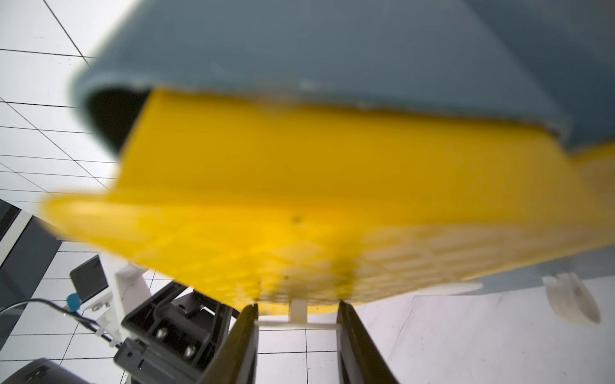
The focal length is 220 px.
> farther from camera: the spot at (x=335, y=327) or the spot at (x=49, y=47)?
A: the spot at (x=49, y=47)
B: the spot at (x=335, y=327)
A
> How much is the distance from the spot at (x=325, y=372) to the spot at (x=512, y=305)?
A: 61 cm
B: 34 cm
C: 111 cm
A
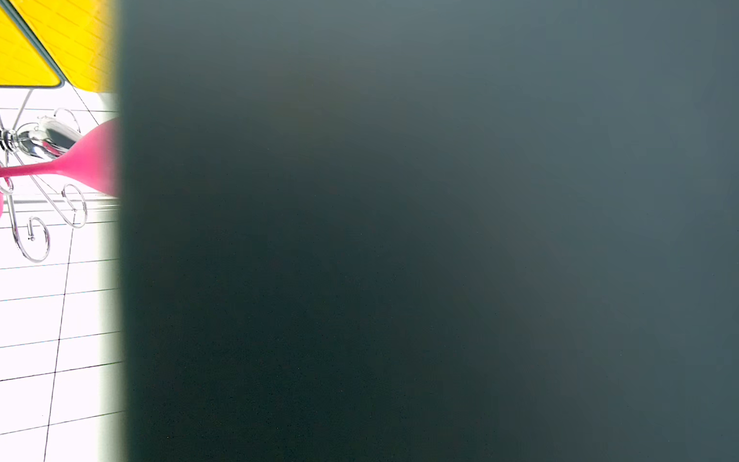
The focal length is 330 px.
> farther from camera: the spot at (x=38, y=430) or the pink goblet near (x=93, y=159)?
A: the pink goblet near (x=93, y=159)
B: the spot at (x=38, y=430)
B
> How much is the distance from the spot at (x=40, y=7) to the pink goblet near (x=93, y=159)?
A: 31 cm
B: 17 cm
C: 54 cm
B
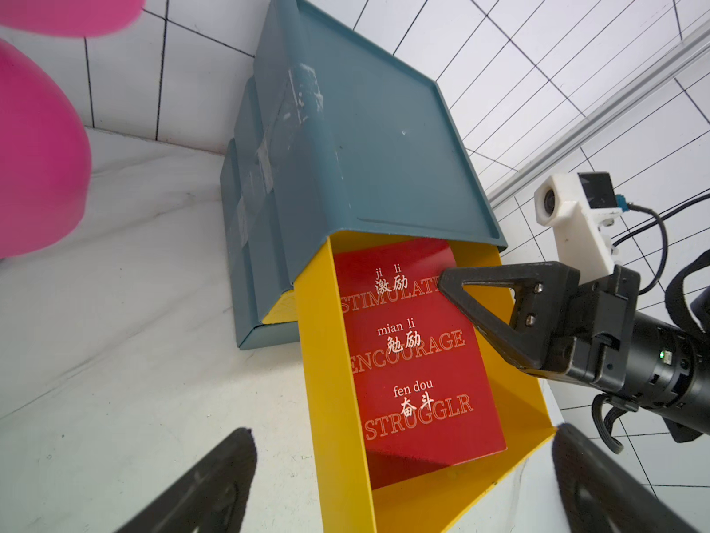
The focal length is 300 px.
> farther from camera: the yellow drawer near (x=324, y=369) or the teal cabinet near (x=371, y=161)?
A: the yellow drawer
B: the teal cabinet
B
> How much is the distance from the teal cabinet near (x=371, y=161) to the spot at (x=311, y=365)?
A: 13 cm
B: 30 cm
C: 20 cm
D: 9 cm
A
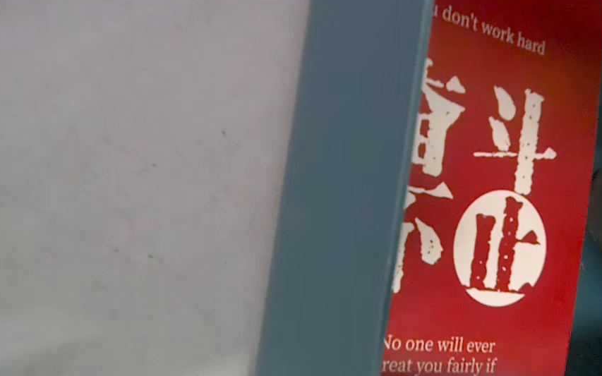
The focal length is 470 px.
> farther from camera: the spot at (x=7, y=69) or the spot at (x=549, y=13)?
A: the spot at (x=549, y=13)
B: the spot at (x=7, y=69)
A
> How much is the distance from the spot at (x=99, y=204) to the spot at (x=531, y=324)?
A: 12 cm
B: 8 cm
A
